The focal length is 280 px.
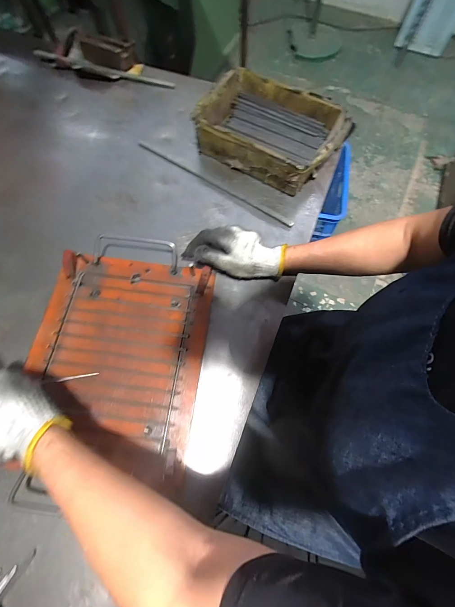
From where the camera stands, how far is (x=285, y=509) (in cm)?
45.6

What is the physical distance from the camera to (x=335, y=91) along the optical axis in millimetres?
1620

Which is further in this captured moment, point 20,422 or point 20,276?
point 20,276

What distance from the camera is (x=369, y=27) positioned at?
172.6 cm

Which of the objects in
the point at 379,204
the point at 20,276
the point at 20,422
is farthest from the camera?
the point at 379,204

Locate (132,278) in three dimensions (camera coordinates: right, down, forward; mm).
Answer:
(-153, -42, 458)

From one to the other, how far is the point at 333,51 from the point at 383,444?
7.676 ft

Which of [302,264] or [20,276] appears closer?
[302,264]

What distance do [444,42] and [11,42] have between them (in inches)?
83.60

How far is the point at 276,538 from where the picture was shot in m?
0.445

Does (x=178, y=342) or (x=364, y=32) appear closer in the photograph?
(x=178, y=342)

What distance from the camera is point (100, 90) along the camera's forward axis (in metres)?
0.648

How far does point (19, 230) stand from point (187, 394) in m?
0.416

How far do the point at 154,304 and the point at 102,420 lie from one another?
0.173 meters

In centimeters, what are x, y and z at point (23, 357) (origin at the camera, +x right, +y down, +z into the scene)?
(-30.2, 7.9, 42.7)

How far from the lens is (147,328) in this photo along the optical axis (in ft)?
1.409

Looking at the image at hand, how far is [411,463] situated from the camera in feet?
0.609

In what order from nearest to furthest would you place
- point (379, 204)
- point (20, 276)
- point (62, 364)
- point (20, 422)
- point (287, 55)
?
1. point (20, 422)
2. point (62, 364)
3. point (20, 276)
4. point (379, 204)
5. point (287, 55)

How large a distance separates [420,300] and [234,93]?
21.98 inches

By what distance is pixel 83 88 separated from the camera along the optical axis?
65.2cm

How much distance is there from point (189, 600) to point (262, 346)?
0.294m

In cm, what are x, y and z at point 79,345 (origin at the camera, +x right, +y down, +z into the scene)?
(-21.5, 6.1, 41.8)

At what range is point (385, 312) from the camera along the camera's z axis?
0.282 m
